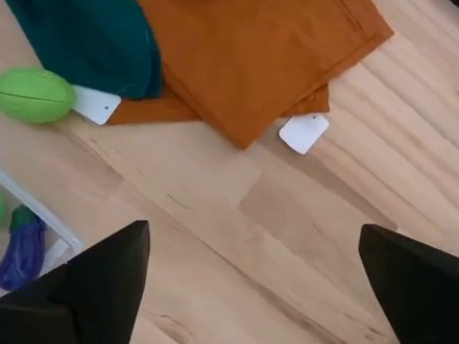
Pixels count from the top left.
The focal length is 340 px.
Question: Sideways direction to move the gripper away from the green fruit @ 31,94? Answer in JSON.
Answer: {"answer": "right"}

Question: Straight-line distance from the fingertips of the gripper to the orange cloth @ 257,45: greater than 60 cm? Answer in JSON.
Answer: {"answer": false}

Question: Along the gripper's pointing axis, does a displacement of 40 cm bring the fingertips beyond the plane level with the green fruit @ 31,94? Answer in JSON.
Answer: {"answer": true}

